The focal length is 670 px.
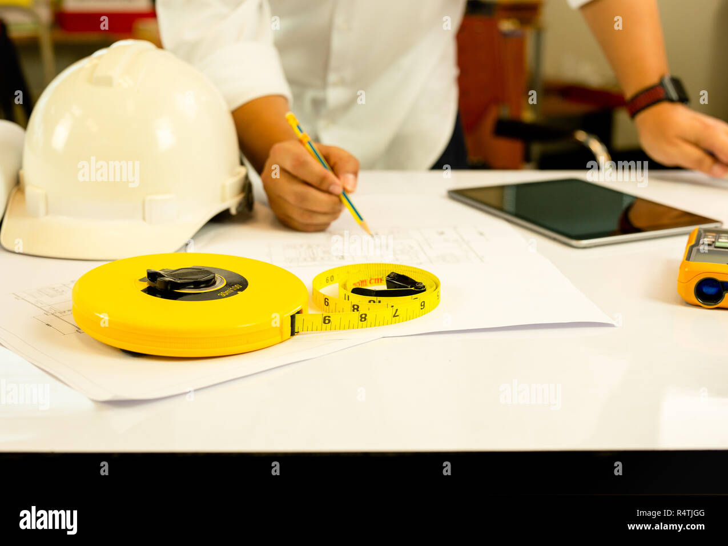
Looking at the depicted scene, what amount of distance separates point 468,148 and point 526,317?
1.90 m

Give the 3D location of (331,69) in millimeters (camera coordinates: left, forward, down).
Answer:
(61, 1254, -383)

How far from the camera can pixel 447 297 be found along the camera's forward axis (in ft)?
2.08

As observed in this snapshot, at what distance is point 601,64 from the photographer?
4.34 m

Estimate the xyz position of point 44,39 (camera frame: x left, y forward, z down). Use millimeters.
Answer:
(1832, 3809, -1340)

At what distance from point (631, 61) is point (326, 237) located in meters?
0.72

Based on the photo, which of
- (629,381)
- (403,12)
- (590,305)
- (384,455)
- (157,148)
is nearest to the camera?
(384,455)

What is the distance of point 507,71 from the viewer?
9.73ft

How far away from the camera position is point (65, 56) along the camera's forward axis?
4.47m

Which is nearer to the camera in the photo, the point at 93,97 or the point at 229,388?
the point at 229,388

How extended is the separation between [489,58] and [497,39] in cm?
8

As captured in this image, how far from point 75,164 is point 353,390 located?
1.42ft

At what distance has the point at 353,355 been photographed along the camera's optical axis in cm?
53

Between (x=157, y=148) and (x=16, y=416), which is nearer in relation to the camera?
(x=16, y=416)

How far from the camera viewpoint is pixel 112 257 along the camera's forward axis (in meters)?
0.72

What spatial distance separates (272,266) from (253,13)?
0.61m

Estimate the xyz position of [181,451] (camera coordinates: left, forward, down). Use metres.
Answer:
(0.11, 0.40, 0.11)

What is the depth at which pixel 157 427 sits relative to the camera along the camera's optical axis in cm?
43

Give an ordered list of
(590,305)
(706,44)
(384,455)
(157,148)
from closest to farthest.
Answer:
(384,455), (590,305), (157,148), (706,44)

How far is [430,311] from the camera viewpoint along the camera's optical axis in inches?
23.6

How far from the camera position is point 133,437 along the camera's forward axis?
1.37 ft

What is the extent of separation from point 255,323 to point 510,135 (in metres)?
1.40

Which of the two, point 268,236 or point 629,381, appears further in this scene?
point 268,236
